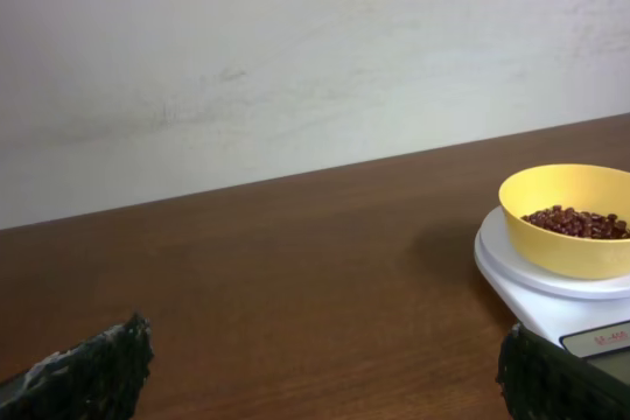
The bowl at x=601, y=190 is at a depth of 13 inches.
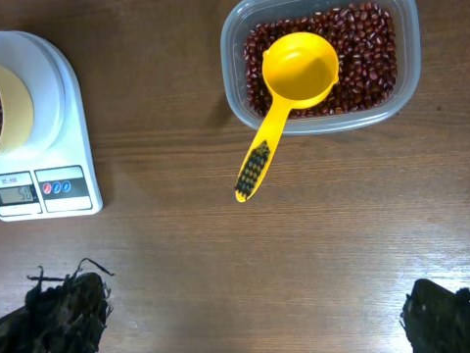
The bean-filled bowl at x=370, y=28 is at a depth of 11 inches.
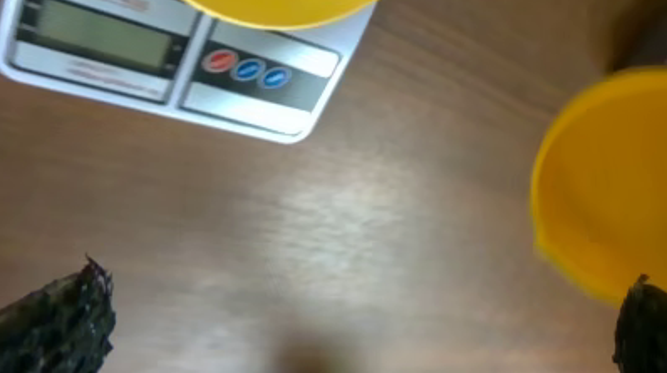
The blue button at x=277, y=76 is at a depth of 11 inches.
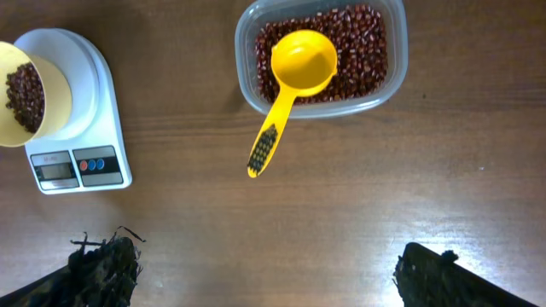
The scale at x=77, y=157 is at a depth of 15 inches.
